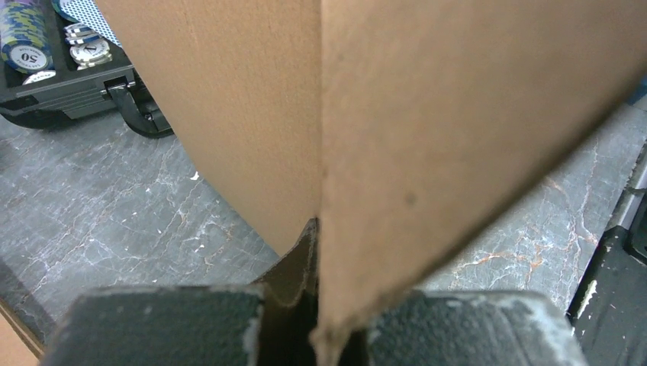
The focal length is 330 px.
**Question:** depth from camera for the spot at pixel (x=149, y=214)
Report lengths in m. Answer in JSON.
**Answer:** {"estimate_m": 0.311}

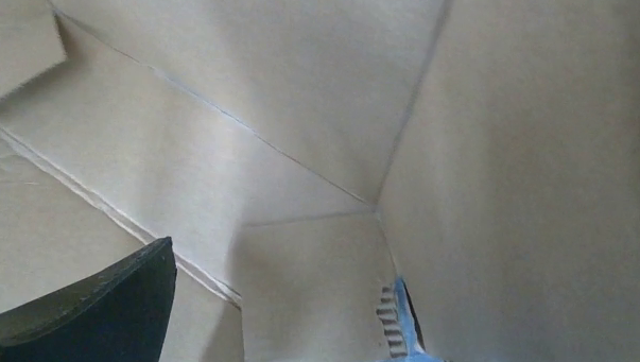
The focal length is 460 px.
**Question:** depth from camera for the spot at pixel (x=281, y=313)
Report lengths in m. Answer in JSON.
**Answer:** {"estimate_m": 0.177}

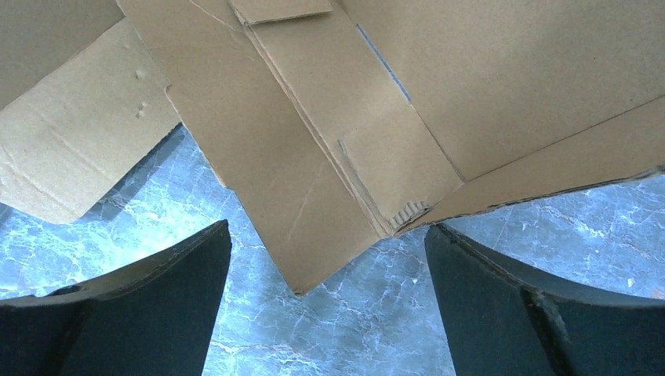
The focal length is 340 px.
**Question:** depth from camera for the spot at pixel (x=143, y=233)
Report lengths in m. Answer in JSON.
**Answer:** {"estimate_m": 0.188}

